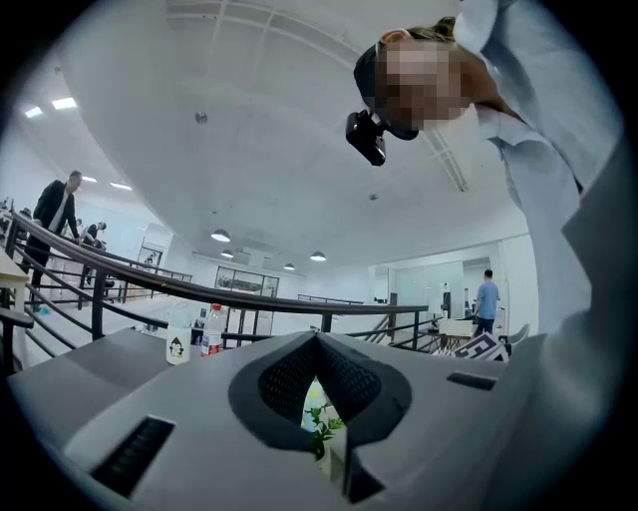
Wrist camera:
The camera is separated from the spot at (x=303, y=124) by 202 centimeters.
From where the picture was taken, the spot at (x=199, y=315) is about 621 centimeters away.
Looking through the camera, the spot at (x=338, y=212) is about 436 centimeters away.
The distance from the camera to the spot at (x=411, y=315) comes out to 452 centimeters.
The spot at (x=339, y=249) has a depth from the camera of 587 centimeters.
